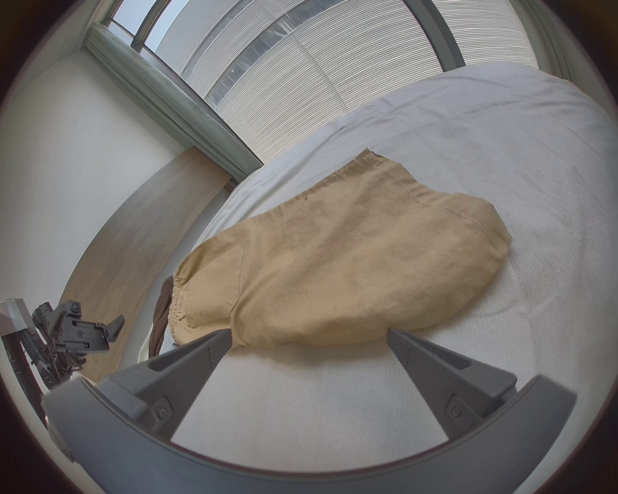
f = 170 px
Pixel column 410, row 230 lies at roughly 11.8 cm from the camera.
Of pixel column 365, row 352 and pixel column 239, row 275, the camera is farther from pixel column 239, row 275.
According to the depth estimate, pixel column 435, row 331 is 8.4 cm from the camera.
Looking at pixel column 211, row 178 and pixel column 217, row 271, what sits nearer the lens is pixel column 217, row 271.
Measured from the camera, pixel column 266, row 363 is 14.8 cm away.
